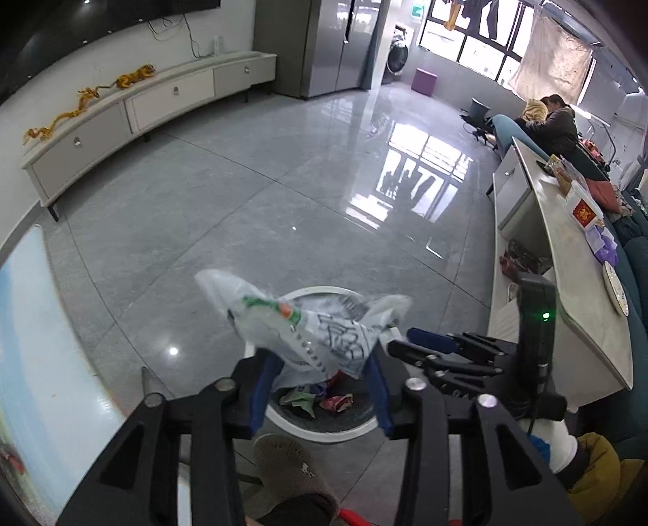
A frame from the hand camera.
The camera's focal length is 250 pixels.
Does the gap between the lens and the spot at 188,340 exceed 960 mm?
No

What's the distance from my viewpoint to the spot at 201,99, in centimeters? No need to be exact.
It's 115 cm away.

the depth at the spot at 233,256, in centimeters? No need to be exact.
Roughly 75 cm.

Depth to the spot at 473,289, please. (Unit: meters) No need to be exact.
About 0.82 m from the camera.

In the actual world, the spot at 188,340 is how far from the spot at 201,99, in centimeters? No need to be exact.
Around 145 cm.

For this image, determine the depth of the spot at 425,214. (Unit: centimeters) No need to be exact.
I'd estimate 100 cm.

